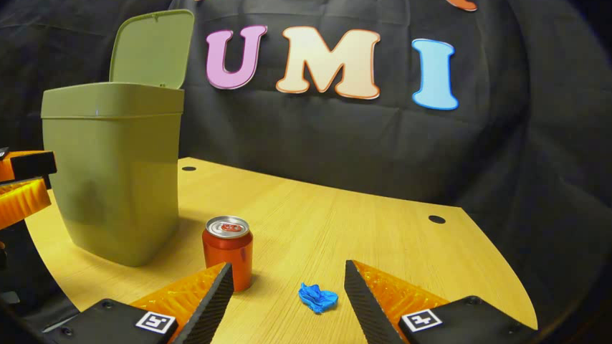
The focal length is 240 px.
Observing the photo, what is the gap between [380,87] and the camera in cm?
71.7

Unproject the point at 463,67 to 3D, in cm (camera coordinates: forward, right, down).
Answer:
(60.5, 55.8, -41.5)

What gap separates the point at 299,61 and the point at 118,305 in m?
0.885

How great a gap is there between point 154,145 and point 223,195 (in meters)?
0.367

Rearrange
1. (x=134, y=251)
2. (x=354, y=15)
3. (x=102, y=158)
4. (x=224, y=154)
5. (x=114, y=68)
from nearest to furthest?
(x=102, y=158) < (x=134, y=251) < (x=114, y=68) < (x=354, y=15) < (x=224, y=154)

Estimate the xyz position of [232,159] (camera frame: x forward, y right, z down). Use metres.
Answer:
(0.940, -0.302, -0.062)

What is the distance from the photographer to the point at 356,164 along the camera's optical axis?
31.35 inches

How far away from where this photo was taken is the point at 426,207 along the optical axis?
690mm

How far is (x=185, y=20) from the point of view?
0.971 ft

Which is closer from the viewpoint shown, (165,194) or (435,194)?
(165,194)

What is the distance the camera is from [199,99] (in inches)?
36.52

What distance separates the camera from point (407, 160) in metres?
0.742

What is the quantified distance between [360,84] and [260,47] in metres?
0.427

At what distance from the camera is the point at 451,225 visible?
559 millimetres

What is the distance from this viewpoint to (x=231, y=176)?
800mm

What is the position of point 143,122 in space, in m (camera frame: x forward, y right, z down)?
(0.232, -0.196, -0.072)

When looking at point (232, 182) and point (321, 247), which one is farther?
point (232, 182)

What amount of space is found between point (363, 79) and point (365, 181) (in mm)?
398

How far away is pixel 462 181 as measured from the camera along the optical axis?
69.7 cm

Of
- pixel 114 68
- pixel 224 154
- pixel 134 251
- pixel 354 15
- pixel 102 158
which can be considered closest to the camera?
pixel 102 158

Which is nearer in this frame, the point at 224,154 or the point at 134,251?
the point at 134,251

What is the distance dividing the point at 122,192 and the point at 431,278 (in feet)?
1.623

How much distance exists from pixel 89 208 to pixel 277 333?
12.40 inches
